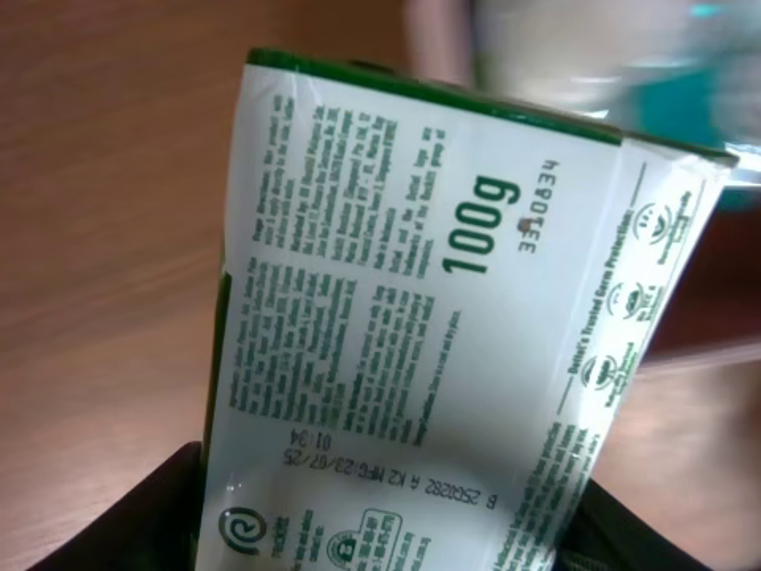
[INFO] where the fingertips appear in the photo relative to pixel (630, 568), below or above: above
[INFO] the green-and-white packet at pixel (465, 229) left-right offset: right by 0.012 m
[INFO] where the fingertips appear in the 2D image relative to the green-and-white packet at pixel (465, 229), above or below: below
